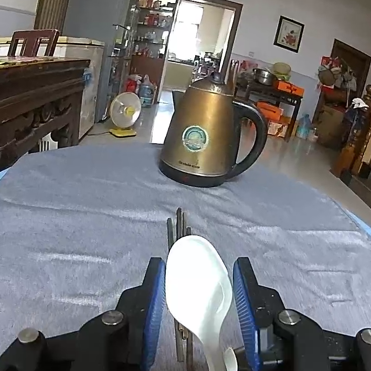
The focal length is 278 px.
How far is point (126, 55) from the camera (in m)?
3.37
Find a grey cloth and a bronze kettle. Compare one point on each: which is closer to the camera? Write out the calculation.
Grey cloth: at (52, 246), depth ≈ 32.7 cm
Bronze kettle: at (208, 137), depth ≈ 54.4 cm
Comparison: 32.7 < 54.4
Closer to the camera: grey cloth
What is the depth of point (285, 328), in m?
0.07
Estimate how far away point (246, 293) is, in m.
0.09
